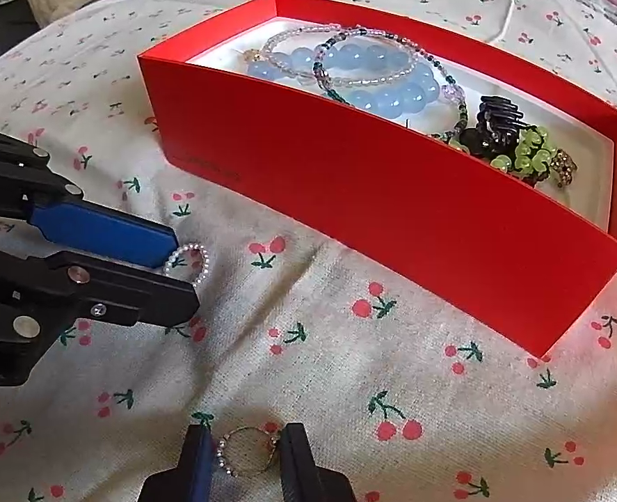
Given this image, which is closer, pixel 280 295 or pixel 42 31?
pixel 280 295

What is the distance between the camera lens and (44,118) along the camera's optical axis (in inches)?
8.57

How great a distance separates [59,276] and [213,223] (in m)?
0.076

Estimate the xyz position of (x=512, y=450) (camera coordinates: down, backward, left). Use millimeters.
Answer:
(56, -110, -64)

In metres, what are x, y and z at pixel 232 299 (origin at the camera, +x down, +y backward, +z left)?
(0.016, -0.145, 0.026)

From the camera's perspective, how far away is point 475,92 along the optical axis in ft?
0.543

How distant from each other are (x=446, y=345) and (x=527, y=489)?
0.175ft

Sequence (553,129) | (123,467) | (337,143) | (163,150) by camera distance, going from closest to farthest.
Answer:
(123,467) → (337,143) → (553,129) → (163,150)

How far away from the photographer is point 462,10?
0.316 meters

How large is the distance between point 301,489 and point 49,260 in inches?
3.55

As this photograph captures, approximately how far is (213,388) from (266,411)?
0.018 metres

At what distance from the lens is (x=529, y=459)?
0.107 m

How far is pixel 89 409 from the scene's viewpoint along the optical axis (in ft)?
0.373

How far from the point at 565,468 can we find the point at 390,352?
69mm

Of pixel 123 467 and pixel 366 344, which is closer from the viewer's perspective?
pixel 123 467

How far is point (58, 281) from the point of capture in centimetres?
9.6

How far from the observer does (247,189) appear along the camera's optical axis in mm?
170

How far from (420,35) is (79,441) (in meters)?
0.207

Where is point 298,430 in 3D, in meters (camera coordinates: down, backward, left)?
(0.048, -0.108, 0.002)

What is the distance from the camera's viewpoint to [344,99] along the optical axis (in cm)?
14.6

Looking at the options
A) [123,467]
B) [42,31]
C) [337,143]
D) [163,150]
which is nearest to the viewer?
[123,467]

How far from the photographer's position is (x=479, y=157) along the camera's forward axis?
0.141 metres

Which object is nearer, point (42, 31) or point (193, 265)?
point (193, 265)
